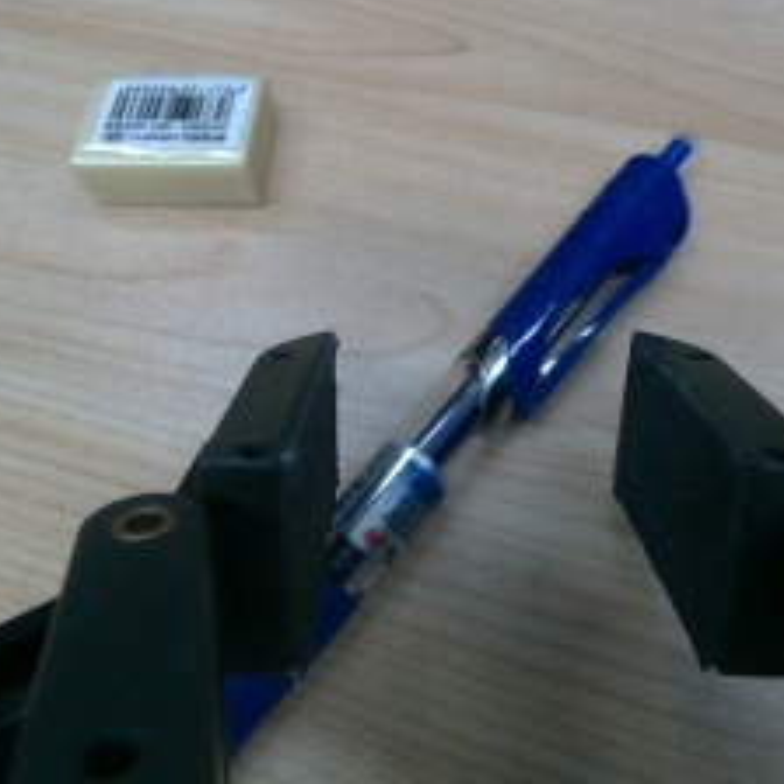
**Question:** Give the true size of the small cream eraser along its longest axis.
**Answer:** I make the small cream eraser about 0.034 m.

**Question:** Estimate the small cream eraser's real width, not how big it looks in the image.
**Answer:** Around 0.023 m, I'd say.

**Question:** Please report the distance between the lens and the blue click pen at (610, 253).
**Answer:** Looks like 0.121 m.

